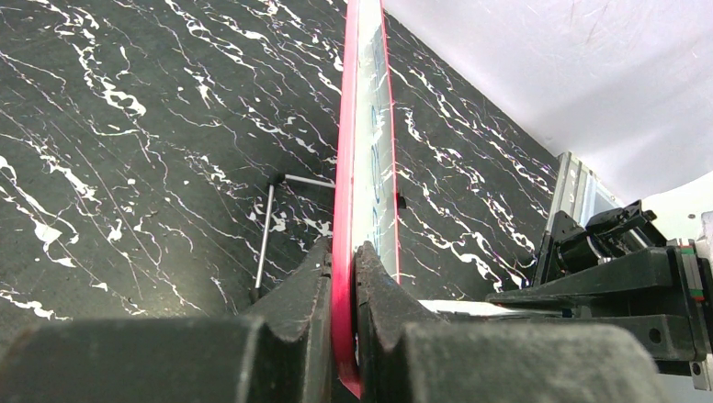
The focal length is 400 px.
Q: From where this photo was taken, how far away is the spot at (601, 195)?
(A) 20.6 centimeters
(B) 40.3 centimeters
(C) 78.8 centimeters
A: (C)
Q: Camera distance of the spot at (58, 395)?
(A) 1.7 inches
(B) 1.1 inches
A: (B)
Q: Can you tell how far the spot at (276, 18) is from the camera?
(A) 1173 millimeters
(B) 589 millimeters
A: (B)
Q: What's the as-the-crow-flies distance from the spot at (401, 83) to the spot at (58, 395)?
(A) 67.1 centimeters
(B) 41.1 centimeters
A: (A)
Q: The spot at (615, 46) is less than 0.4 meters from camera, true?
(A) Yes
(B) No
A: (B)
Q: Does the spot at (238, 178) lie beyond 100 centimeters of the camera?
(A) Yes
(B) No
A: (B)
